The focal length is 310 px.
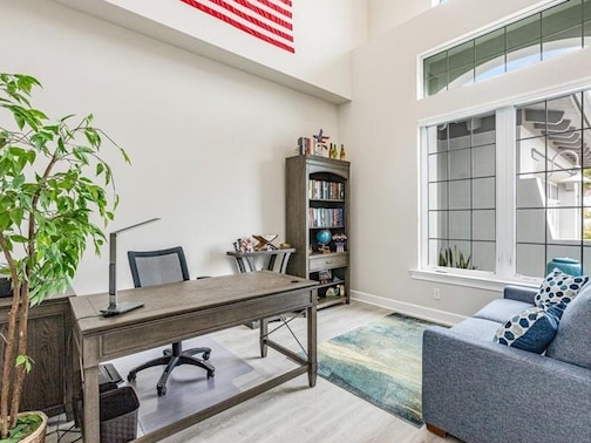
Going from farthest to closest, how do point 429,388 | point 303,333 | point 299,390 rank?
point 303,333
point 299,390
point 429,388

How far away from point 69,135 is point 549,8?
4.07 metres

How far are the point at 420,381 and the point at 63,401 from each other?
2.39m

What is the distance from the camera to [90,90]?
2.87 meters

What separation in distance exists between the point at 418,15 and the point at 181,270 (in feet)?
13.1

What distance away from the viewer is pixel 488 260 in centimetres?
337

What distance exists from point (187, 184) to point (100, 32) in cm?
154

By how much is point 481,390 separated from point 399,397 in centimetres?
75

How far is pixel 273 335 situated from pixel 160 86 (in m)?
2.81

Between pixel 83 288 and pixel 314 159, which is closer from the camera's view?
pixel 83 288

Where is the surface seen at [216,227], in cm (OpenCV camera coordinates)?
(-90, 7, 363)

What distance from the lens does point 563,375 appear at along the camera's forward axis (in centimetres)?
132

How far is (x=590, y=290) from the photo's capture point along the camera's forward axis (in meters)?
1.49

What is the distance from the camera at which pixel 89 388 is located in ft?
4.71

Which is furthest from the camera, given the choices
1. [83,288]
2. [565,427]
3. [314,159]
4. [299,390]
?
[314,159]

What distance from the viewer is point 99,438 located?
146 centimetres

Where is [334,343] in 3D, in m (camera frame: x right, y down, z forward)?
(0.39, 1.20, 3.07)

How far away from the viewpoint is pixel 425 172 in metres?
3.86

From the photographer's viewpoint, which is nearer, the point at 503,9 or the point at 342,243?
the point at 503,9

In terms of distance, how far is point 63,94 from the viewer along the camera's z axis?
9.02 feet

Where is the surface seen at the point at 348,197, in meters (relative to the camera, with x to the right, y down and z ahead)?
(0.77, -0.34, 4.49)

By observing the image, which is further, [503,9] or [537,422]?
[503,9]

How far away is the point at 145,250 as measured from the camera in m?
3.13
